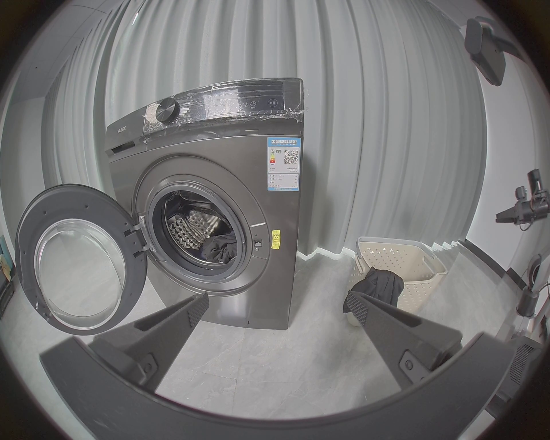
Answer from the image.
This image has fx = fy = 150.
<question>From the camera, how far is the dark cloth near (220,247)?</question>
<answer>50.9 centimetres</answer>
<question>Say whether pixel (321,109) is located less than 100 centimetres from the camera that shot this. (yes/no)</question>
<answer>Yes</answer>
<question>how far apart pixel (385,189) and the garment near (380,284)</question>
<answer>78.5 centimetres</answer>
